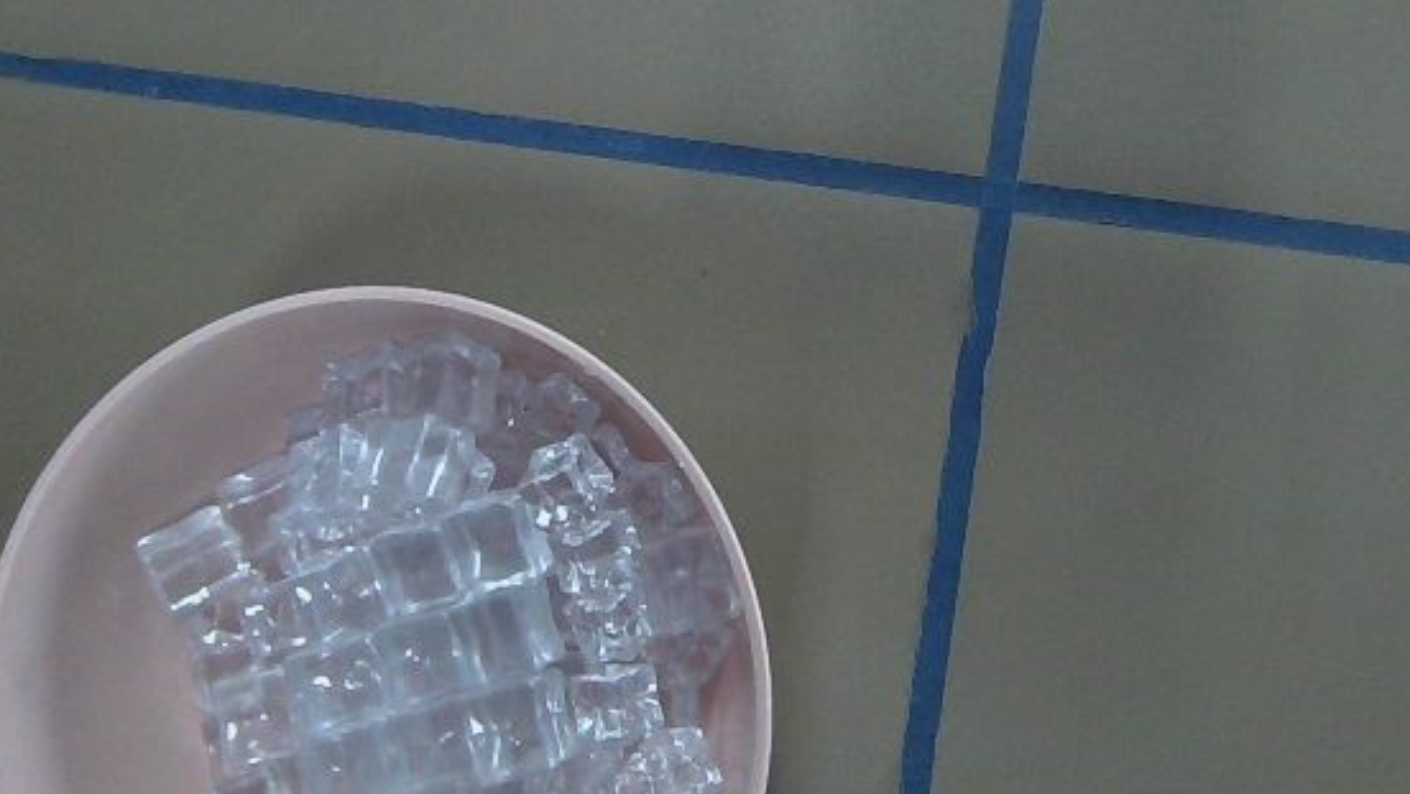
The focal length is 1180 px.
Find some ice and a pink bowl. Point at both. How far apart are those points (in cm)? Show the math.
Ice: at (192, 555), depth ≈ 34.3 cm
Pink bowl: at (90, 736), depth ≈ 32.4 cm
Difference in the image plane ≈ 5.0 cm
Depth difference = 34.3 − 32.4 = 1.9 cm
Straight-line distance = √(difference in the image plane² + depth difference²) = √(5.0² + 1.9²) = 5.3 cm
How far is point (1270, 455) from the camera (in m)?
0.361
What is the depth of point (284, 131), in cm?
40.4
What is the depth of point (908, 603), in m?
0.369
